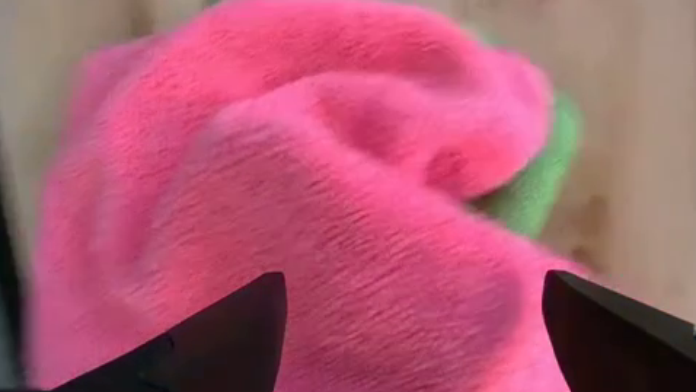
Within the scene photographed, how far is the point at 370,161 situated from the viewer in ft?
0.417

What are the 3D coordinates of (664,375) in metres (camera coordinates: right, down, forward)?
(0.046, 0.026, 0.065)

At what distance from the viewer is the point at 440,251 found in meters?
0.118

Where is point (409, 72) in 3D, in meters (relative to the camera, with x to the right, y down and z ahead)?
(0.019, -0.038, 0.145)

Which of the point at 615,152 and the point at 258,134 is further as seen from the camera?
the point at 615,152

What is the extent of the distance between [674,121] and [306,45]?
132 millimetres

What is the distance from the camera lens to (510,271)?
11.5 cm

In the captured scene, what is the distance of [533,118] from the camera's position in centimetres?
14.0

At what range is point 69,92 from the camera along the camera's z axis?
224 mm

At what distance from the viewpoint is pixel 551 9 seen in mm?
168

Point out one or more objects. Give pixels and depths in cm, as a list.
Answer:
- pink towel [337, 210]: 12.2 cm

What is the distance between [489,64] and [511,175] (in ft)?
0.113

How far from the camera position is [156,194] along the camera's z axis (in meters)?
0.149

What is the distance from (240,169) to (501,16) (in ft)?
0.368

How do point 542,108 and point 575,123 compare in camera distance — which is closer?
point 542,108

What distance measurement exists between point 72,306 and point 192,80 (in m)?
0.080

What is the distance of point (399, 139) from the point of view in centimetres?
13.0

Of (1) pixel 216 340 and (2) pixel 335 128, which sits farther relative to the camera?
(2) pixel 335 128
